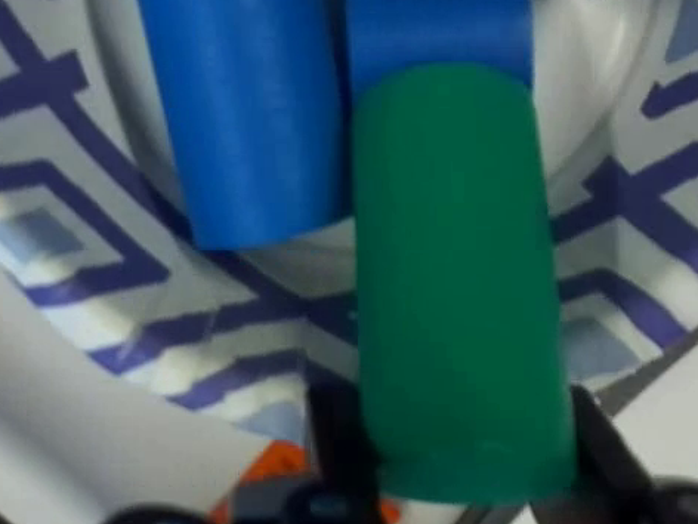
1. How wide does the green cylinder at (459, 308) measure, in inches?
1in
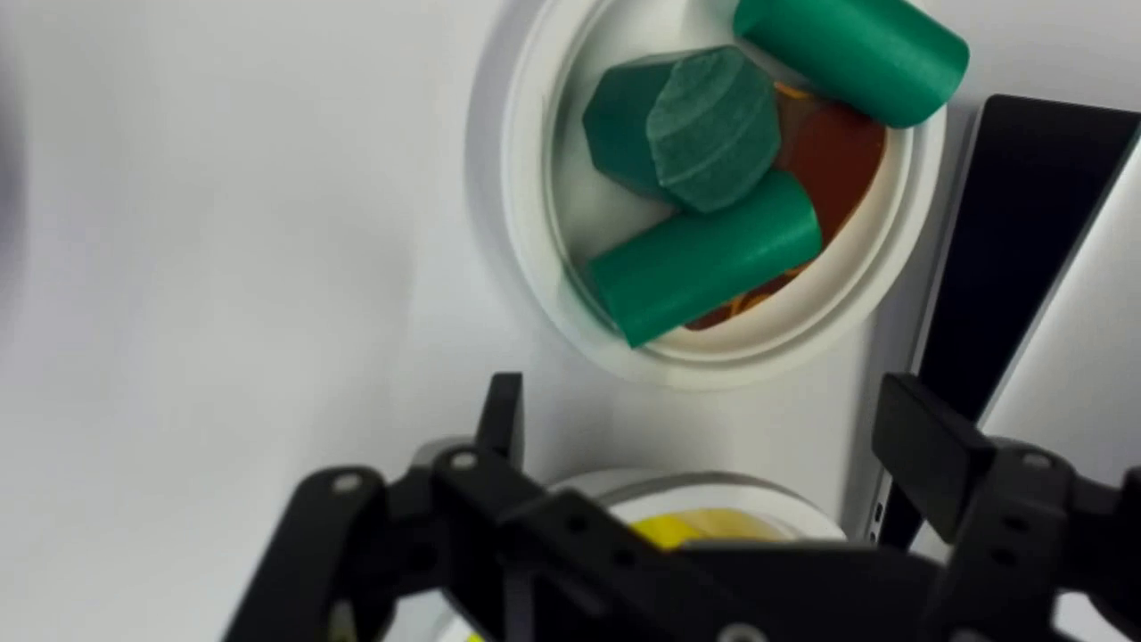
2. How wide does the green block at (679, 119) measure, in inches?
2in
